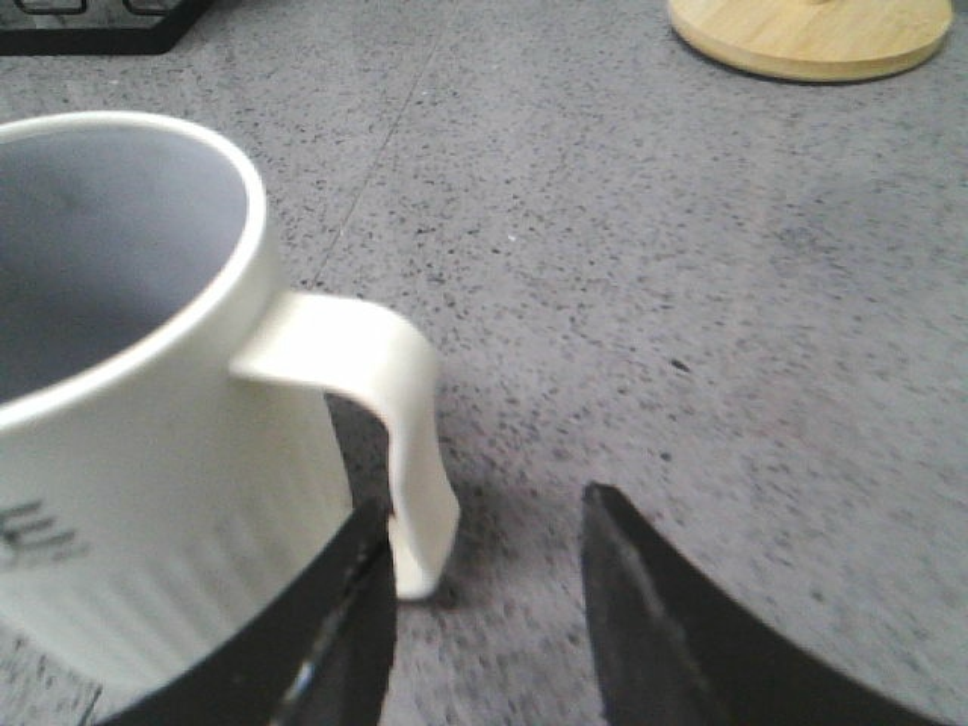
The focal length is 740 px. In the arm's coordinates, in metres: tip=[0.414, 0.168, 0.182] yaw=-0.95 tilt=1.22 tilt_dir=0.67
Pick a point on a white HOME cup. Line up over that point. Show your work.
White HOME cup: pixel (173, 475)
Spot straight below the gripper: (528, 679)
Error right in the picture ≈ -0.039 m
Error up in the picture ≈ -0.003 m
Picture right, in the arm's axes = (cos(yaw), sin(yaw)) = (cos(-0.95), sin(-0.95)) = (0.582, -0.813)
Picture up, in the arm's axes = (-sin(yaw), cos(yaw)) = (0.813, 0.582)
Move = error right × picture right + error up × picture up = -0.039 × (0.582, -0.813) + (-0.003) × (0.813, 0.582) = (-0.025, 0.030) m
New position = tip + move = (0.414, 0.168) + (-0.025, 0.030) = (0.389, 0.198) m
Length of the move = √((-0.025)² + 0.030²) = 0.039 m
Lined up before moving (within 0.02 m)? 0.039 ≥ 0.02, so no
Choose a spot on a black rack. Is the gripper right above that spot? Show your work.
Black rack: pixel (35, 26)
Spot straight below the gripper: (528, 679)
Error right in the picture ≈ -0.231 m
Error up in the picture ≈ 0.342 m
Picture right, in the arm's axes = (cos(yaw), sin(yaw)) = (cos(-0.95), sin(-0.95)) = (0.582, -0.813)
Picture up, in the arm's axes = (-sin(yaw), cos(yaw)) = (0.813, 0.582)
Move = error right × picture right + error up × picture up = -0.231 × (0.582, -0.813) + 0.342 × (0.813, 0.582) = (0.144, 0.387) m
New position = tip + move = (0.414, 0.168) + (0.144, 0.387) = (0.558, 0.555) m
Length of the move = √(0.144² + 0.387²) = 0.413 m
Lined up (within 0.02 m)? 0.413 ≥ 0.02, so no
